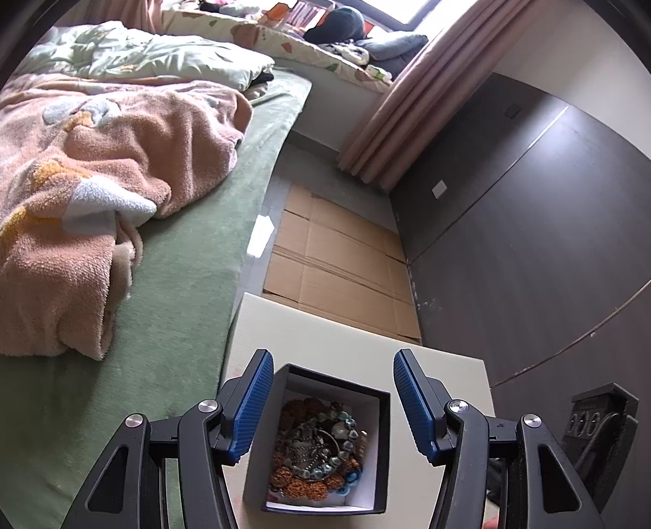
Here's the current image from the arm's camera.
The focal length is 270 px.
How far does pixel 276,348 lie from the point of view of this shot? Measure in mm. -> 251
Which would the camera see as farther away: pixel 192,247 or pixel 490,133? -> pixel 490,133
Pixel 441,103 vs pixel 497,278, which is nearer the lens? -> pixel 497,278
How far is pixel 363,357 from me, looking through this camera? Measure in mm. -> 296
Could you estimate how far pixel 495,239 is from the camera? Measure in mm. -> 851
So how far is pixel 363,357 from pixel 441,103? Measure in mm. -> 1483
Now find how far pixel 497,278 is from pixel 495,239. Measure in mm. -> 160
